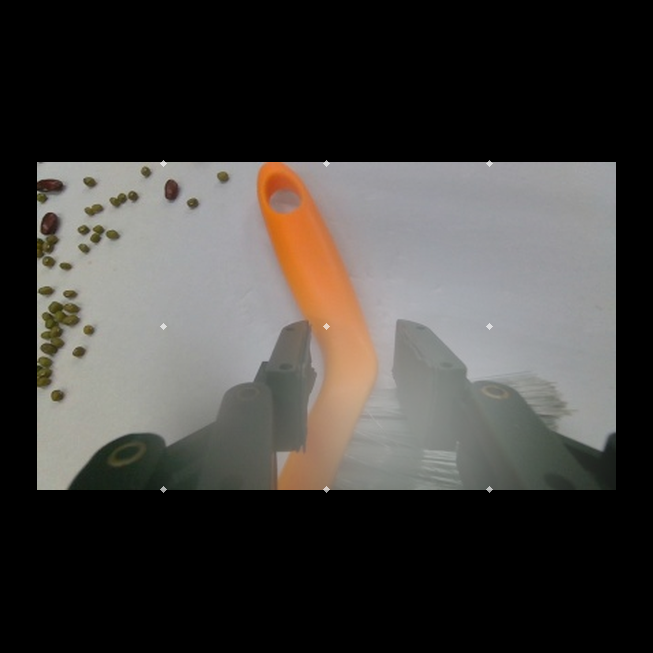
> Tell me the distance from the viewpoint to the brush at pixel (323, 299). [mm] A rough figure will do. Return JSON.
{"estimate_mm": 99}
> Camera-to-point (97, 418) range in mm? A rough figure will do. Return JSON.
{"estimate_mm": 123}
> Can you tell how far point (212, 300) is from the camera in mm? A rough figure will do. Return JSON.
{"estimate_mm": 135}
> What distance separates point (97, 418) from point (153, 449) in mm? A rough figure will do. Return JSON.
{"estimate_mm": 94}
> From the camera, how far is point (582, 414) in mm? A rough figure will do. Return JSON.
{"estimate_mm": 105}
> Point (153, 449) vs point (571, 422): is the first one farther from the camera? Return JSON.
{"estimate": false}
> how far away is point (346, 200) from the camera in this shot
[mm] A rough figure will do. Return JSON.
{"estimate_mm": 145}
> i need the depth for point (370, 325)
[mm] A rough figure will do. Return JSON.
{"estimate_mm": 124}
